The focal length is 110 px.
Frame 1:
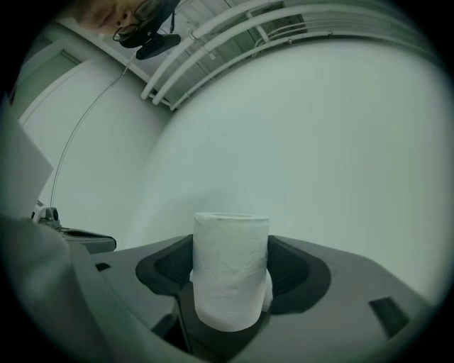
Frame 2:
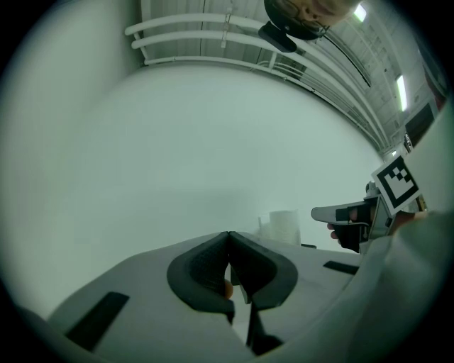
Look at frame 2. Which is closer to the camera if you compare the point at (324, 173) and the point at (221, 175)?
The point at (221, 175).
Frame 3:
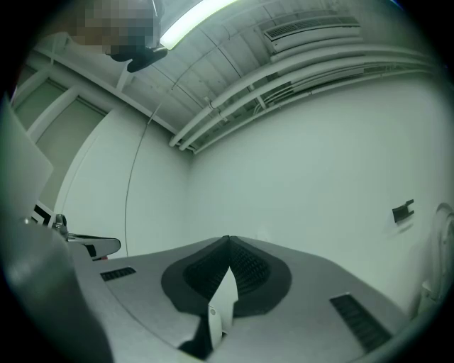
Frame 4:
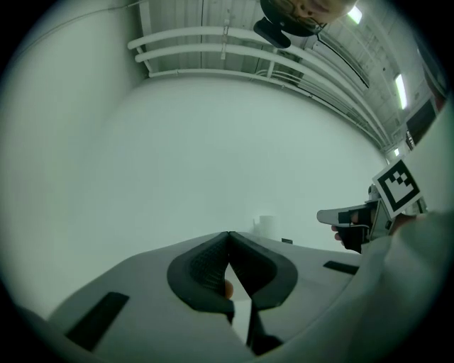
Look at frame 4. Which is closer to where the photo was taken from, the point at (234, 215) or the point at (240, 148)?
The point at (234, 215).
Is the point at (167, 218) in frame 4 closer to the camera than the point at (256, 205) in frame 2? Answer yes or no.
No.
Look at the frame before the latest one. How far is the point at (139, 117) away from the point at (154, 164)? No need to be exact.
Around 92 centimetres.
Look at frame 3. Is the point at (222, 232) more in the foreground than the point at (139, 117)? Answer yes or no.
Yes.
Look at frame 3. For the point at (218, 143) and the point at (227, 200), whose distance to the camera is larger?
The point at (218, 143).
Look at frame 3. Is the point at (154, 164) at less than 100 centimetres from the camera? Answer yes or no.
No.
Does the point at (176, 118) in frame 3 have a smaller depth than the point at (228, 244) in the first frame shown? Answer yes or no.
No.
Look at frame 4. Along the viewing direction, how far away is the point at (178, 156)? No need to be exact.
Around 46 centimetres.
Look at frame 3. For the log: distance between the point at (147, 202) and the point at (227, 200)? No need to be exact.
Around 102 centimetres.
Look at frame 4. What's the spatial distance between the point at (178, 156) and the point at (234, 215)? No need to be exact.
Around 36 centimetres.
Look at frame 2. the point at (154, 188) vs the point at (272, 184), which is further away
The point at (272, 184).
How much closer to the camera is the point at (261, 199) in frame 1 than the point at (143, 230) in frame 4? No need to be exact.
15 centimetres.
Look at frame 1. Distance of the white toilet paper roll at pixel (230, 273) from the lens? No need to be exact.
Around 7 centimetres.
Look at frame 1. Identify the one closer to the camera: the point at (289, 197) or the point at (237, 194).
The point at (289, 197).
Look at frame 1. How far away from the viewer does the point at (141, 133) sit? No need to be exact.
Around 105 centimetres.
